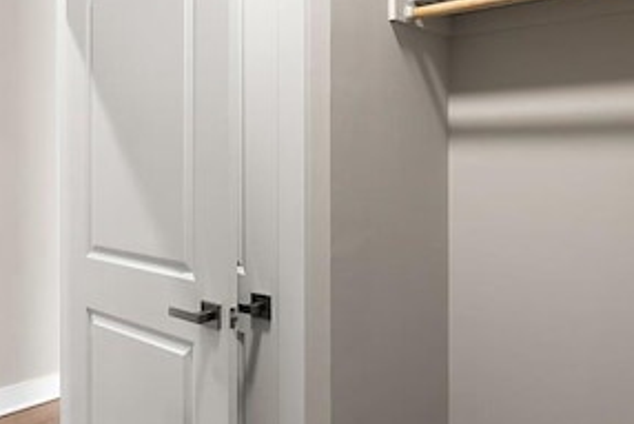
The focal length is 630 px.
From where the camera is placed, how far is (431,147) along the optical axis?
6.67ft

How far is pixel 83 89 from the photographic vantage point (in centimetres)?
195

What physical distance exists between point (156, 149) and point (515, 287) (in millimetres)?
1152

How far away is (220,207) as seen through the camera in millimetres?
1562

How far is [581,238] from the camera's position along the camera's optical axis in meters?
1.95

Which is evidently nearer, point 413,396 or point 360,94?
point 360,94

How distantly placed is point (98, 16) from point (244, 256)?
0.88 m

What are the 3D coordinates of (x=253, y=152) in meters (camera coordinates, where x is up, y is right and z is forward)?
(0.17, -0.18, 1.77)

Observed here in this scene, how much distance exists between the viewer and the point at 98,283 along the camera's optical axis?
195 cm

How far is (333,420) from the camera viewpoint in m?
1.66

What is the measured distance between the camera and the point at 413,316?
6.50 ft

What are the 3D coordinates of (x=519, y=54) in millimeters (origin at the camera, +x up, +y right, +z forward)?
(476, 587, 1988)

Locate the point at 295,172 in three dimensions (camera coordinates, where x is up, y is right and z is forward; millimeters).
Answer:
(106, -63, 1650)

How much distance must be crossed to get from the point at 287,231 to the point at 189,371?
461 mm

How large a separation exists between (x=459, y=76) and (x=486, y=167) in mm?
300

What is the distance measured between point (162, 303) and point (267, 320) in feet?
0.96

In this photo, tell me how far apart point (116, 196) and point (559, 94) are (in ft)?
4.35

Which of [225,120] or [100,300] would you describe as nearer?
[225,120]

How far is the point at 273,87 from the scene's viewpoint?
170cm

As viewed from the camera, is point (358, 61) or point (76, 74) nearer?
point (358, 61)

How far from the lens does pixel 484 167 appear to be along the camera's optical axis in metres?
2.08
